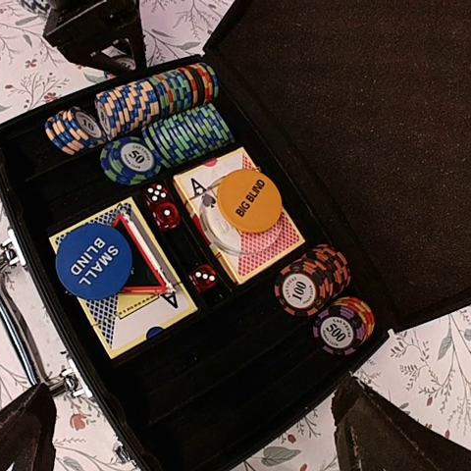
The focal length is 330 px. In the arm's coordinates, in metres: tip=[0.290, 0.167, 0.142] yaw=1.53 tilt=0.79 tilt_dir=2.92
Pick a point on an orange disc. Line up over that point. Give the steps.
Orange disc: at (249, 196)
Spot straight below the gripper: (162, 372)
Gap right in the image ≈ 0.058 m
Gap up in the image ≈ 0.117 m
Image right, in the arm's axes = (cos(yaw), sin(yaw)) = (cos(1.53), sin(1.53)) = (0.041, 0.999)
Image up, in the arm's axes = (-sin(yaw), cos(yaw)) = (-0.999, 0.041)
Move = gap right × image right + gap up × image up = 0.058 × (0.041, 0.999) + 0.117 × (-0.999, 0.041) = (-0.115, 0.063) m
Goal = tip + move = (0.290, 0.167) + (-0.115, 0.063) = (0.175, 0.230) m
Distance to move = √((-0.115)² + 0.063²) = 0.131 m
Lined up before the move (within 0.02 m)? 0.131 ≥ 0.02, so no
